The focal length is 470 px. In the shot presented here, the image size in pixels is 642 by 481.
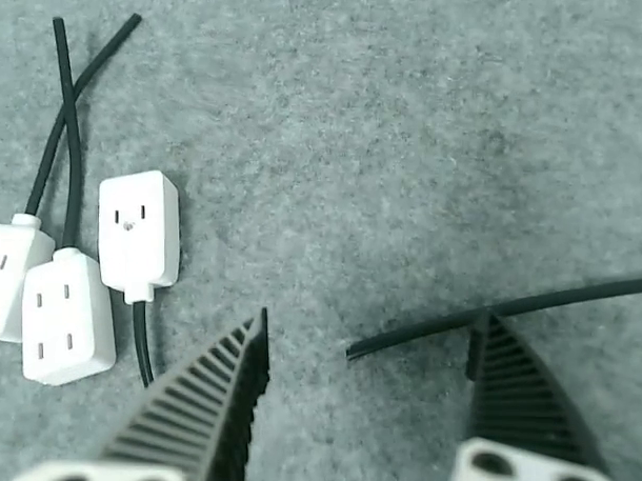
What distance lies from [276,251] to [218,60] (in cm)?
10.3

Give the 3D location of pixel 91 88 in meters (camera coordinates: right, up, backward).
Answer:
(-0.115, 0.076, -0.237)

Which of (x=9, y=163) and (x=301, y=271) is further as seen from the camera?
(x=9, y=163)

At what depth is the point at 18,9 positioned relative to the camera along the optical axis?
259 millimetres

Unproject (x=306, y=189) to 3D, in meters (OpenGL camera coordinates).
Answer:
(-0.006, 0.022, -0.207)

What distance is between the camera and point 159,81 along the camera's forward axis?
23.3 cm

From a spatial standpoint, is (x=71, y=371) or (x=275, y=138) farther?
(x=275, y=138)

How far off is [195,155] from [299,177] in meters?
0.051

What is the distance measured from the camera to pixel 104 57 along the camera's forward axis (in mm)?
238

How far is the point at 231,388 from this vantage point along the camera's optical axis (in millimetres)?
95

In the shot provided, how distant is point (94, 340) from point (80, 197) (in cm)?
7.5

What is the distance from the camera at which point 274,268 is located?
19.8 centimetres

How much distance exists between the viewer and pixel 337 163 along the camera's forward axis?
209mm

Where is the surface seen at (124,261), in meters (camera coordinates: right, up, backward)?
(-0.077, -0.008, -0.186)

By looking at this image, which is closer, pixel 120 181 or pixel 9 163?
pixel 120 181

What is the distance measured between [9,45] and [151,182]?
0.139 meters

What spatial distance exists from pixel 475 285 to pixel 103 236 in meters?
0.149

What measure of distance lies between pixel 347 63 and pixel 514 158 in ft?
0.285

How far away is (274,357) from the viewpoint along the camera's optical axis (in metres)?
0.188

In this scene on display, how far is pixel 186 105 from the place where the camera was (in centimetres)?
22.7

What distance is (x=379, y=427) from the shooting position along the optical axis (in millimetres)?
176
